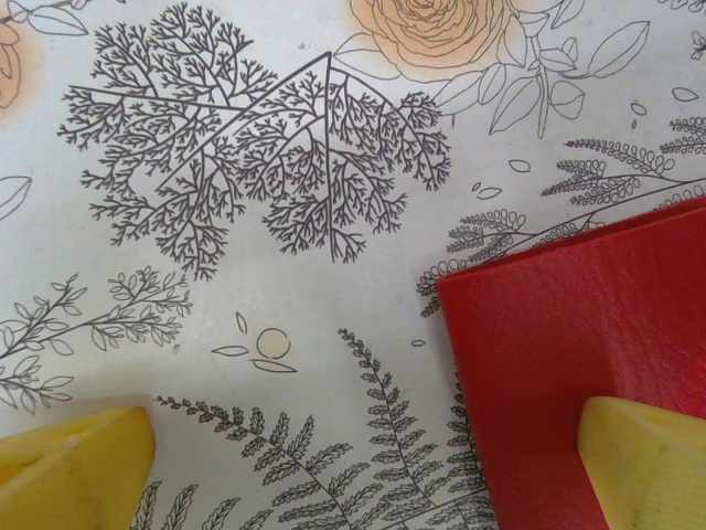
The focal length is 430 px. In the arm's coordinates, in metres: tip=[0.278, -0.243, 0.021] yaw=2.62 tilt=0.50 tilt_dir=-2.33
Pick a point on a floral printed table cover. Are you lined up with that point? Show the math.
Floral printed table cover: at (254, 298)
Going straight down, the gripper lands at: (361, 414)
Gap right in the image: about -0.024 m
Gap up in the image: about 0.028 m
Image right, in the arm's axes = (cos(yaw), sin(yaw)) = (cos(2.62), sin(2.62)) = (-0.867, 0.498)
Image up, in the arm's axes = (-sin(yaw), cos(yaw)) = (-0.498, -0.867)
Move = gap right * image right + gap up * image up = -0.024 * (-0.867, 0.498) + 0.028 * (-0.498, -0.867) = (0.007, -0.036) m
Target = tip + move = (0.278, -0.243) + (0.007, -0.036) = (0.285, -0.279) m
Distance to move = sqrt(0.007^2 + (-0.036)^2) = 0.037 m
Lined up (within 0.02 m)? 0.037 >= 0.02, so no
